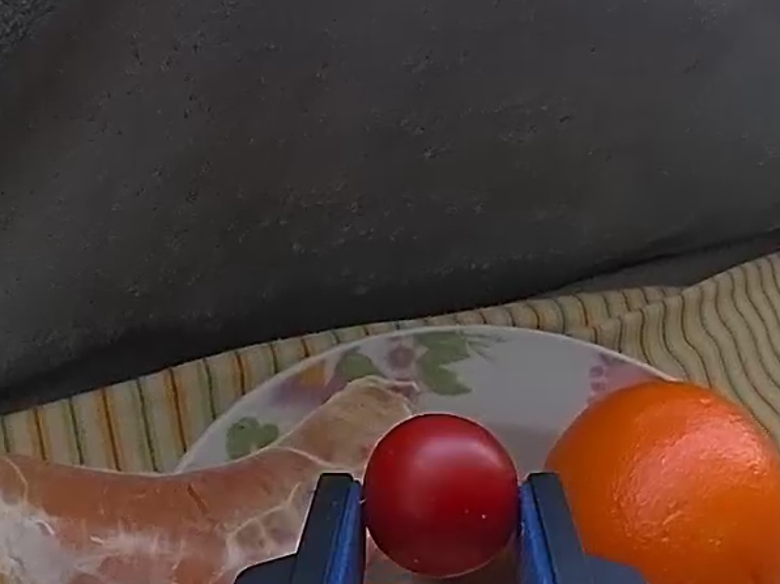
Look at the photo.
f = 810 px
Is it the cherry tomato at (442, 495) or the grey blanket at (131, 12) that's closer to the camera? The cherry tomato.
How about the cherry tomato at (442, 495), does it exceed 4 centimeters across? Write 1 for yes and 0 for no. 0
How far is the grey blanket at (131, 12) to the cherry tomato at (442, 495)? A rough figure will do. 11 centimeters
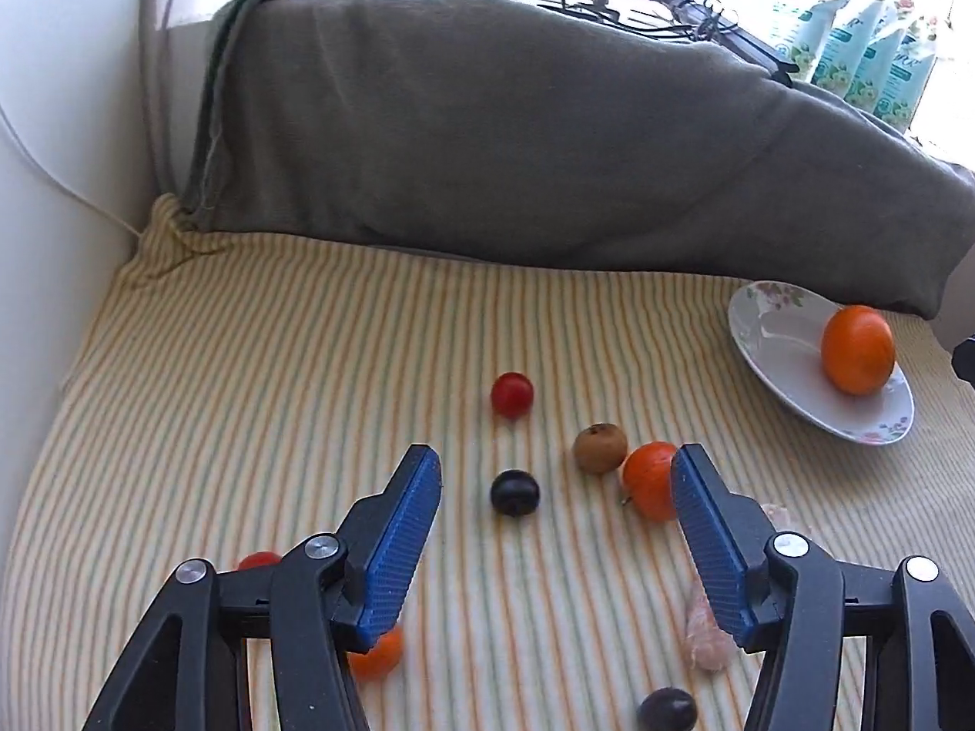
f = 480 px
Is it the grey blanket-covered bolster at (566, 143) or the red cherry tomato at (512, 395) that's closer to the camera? The red cherry tomato.
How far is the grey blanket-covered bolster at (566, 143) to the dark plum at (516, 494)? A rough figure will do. 22 centimeters
